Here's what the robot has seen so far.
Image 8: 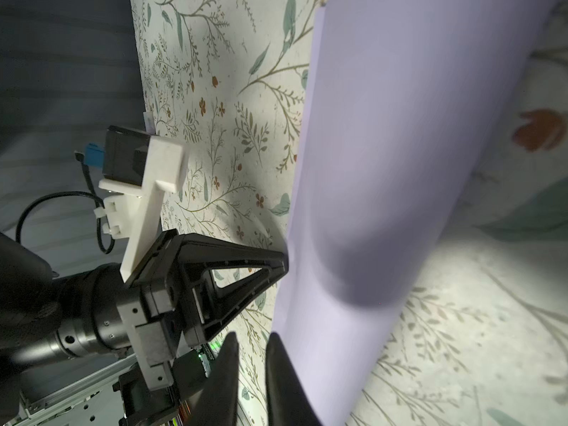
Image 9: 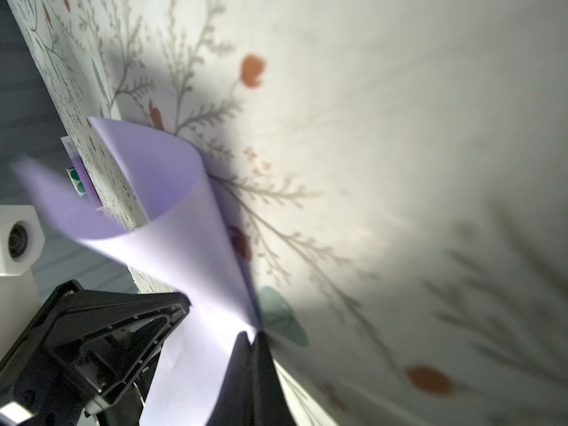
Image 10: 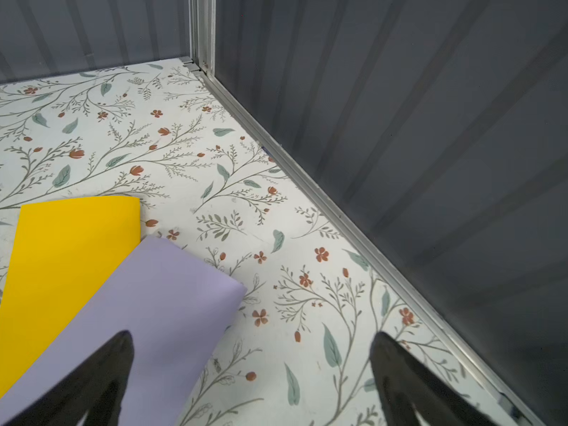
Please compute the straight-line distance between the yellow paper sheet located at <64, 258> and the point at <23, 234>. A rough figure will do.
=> It comes to 0.04 metres.
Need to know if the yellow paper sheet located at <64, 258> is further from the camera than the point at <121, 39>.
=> no
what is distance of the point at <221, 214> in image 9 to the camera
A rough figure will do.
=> Its depth is about 0.07 metres.
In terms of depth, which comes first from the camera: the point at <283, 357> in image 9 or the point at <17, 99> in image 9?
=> The closer one is the point at <283, 357> in image 9.
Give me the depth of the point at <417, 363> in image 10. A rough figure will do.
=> 0.08 metres.
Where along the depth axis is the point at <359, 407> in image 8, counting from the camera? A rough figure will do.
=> About 0.16 metres from the camera.
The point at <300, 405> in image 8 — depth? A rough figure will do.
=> It's roughly 0.06 metres from the lens.
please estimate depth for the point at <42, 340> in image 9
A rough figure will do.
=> About 0.12 metres.
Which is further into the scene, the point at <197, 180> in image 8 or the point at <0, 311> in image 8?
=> The point at <197, 180> in image 8 is more distant.
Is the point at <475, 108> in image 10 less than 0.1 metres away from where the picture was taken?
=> no
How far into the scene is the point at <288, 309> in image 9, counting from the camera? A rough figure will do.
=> The point at <288, 309> in image 9 sits about 0.07 metres away.
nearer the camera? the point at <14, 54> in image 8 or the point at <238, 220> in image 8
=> Pretty sure it's the point at <238, 220> in image 8.
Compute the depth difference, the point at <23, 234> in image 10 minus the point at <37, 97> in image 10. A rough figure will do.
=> Close to -0.11 metres.
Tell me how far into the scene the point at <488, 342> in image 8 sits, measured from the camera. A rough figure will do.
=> Maybe 0.10 metres.
